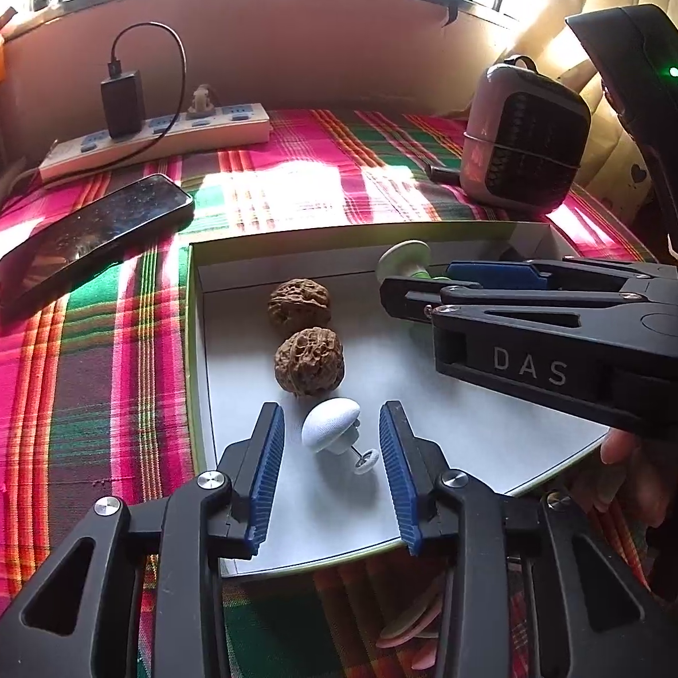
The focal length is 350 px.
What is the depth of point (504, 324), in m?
0.08
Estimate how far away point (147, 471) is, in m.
0.12
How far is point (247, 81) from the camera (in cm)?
40.2
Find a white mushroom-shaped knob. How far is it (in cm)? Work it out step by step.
Pixel: (331, 425)
Endpoints: (334, 452), (358, 405)
Size in the image = sqrt((358 - 334)^2 + (452 - 405)^2) = 53 px
Real size: about 2.0 cm
Depth = focal length * real size / size in the image = 350 * 2.0 / 53 = 13.2 cm
